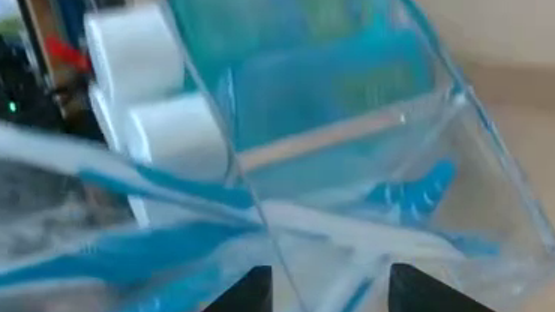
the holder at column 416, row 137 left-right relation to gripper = right
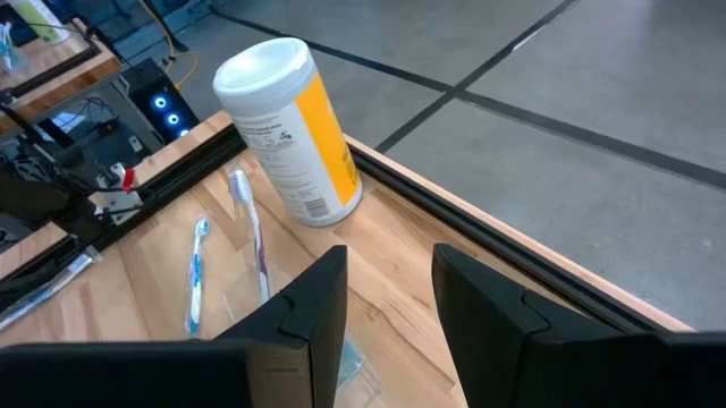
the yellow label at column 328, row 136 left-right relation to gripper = left
